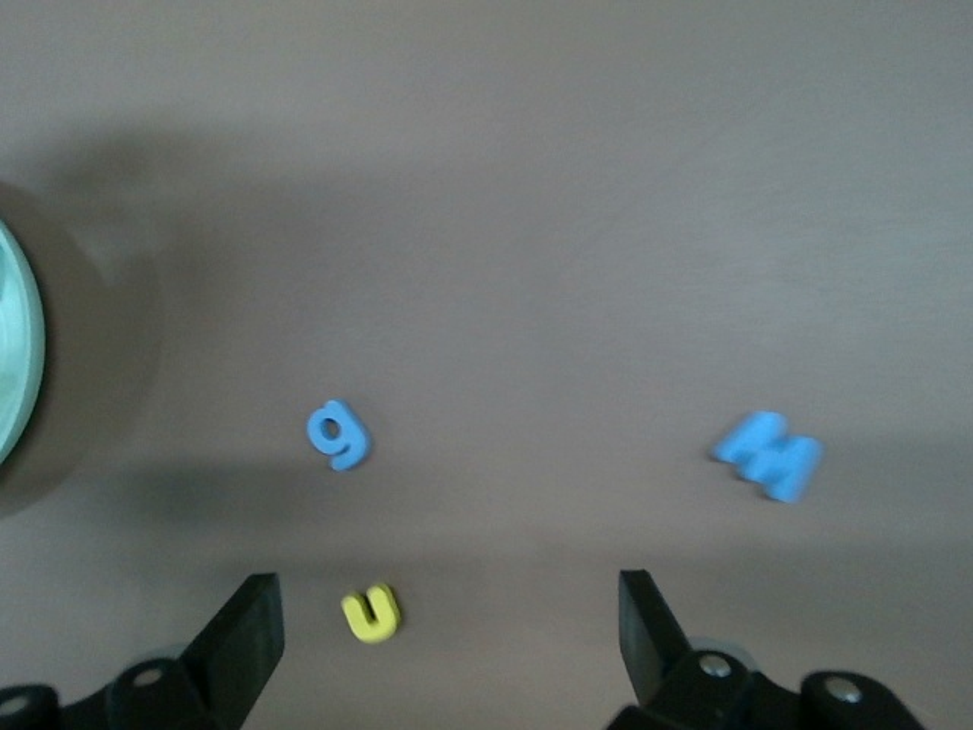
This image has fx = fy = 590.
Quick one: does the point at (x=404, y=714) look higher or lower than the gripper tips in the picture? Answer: lower
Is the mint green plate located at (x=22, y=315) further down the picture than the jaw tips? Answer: no
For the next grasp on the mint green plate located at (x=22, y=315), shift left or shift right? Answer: left
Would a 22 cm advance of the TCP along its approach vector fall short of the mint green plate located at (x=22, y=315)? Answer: no
